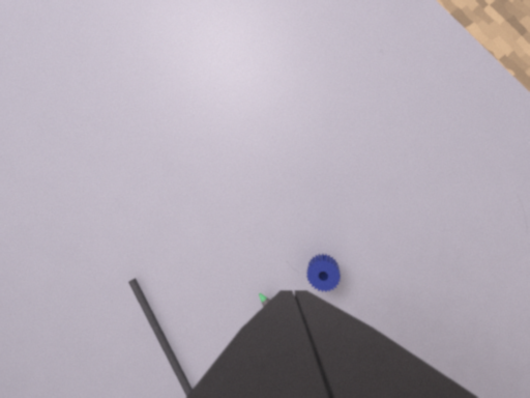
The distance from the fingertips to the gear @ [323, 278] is 7.4 centimeters.
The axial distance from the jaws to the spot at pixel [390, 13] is 6.7 centimeters.
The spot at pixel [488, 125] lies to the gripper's right.
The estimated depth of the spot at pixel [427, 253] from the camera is 15.3 centimeters.
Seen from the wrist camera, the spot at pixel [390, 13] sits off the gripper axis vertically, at 14.7 centimeters up.
